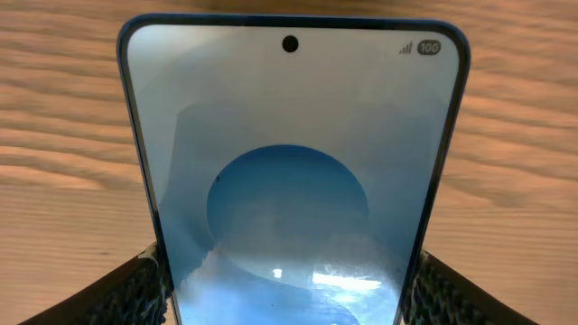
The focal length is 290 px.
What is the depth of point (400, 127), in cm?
7.1
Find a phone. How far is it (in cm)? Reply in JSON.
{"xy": [293, 108], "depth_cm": 7.0}
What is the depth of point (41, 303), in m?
0.181
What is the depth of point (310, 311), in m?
0.097
